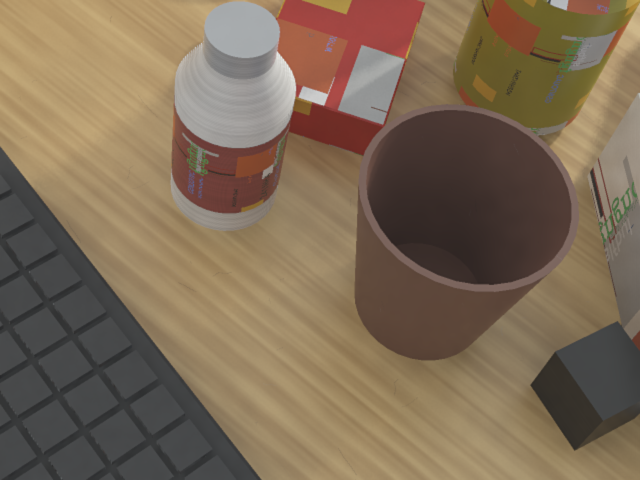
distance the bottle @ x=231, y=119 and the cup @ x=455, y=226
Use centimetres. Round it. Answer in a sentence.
Measured in 3D, the distance from the bottle @ x=231, y=119 to the cup @ x=455, y=226 is 12 centimeters.

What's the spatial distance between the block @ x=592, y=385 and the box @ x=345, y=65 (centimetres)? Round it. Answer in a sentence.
The 3D distance between the block @ x=592, y=385 and the box @ x=345, y=65 comes to 20 centimeters.

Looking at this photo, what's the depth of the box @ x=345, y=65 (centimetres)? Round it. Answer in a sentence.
The box @ x=345, y=65 sits 53 centimeters from the camera.

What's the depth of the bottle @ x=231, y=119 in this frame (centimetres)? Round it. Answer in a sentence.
The camera sees the bottle @ x=231, y=119 at a depth of 44 centimeters.

